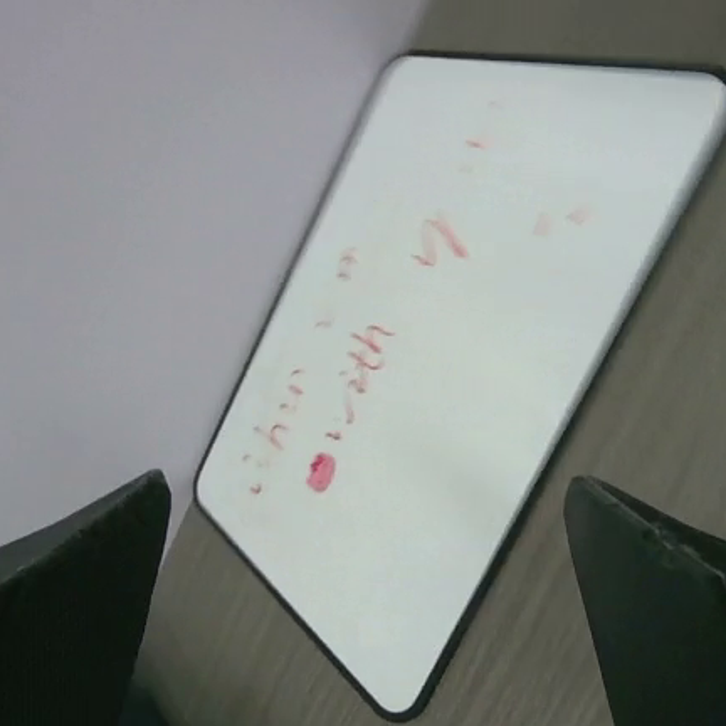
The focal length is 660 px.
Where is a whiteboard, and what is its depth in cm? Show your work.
Position in the image: (488, 336)
Endpoints: (289, 607), (575, 63)
Size in pixels = sqrt((575 - 289)**2 + (607 - 63)**2) = 615 px
Actual size ~ 39.8 cm
Depth = focal length * actual size / size in pixels = 660 * 39.8 / 615 = 42.7 cm
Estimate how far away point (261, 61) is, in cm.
48.5
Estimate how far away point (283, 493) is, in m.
0.493
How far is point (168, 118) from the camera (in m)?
0.457
